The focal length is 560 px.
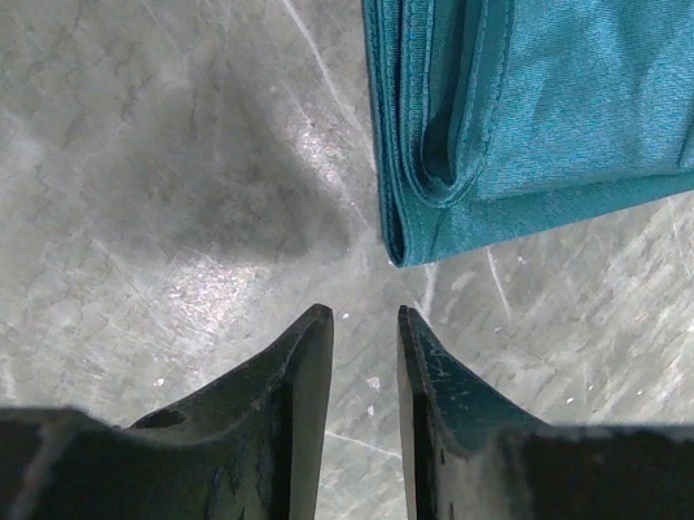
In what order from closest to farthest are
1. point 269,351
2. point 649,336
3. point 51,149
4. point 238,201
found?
point 269,351 < point 51,149 < point 238,201 < point 649,336

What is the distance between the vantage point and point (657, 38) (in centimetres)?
16.3

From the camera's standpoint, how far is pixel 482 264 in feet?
0.622

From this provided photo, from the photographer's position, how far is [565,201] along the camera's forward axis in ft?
0.596

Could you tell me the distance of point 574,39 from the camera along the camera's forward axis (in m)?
0.155

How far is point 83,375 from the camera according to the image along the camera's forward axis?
0.162 m

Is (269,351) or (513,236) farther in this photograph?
(513,236)

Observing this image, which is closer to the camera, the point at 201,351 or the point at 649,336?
the point at 201,351

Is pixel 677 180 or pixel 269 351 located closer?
pixel 269 351

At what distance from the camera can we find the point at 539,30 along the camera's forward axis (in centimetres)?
15.1

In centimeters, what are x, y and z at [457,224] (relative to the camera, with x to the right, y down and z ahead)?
(3.4, -1.1, 17.1)

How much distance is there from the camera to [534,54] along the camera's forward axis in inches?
6.07

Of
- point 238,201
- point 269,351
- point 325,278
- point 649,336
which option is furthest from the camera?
point 649,336

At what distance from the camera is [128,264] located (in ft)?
0.494

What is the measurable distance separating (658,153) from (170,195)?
0.517 feet

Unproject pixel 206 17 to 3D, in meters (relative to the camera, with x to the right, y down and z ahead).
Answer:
(-0.032, -0.055, 0.127)

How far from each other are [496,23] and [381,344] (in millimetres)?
107

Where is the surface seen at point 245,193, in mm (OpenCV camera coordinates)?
(-27, -18, 151)

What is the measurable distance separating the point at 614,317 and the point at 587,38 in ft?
0.397

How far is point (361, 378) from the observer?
7.77 inches

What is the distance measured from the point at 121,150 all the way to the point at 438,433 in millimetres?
105

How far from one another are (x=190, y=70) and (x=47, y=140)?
0.036m
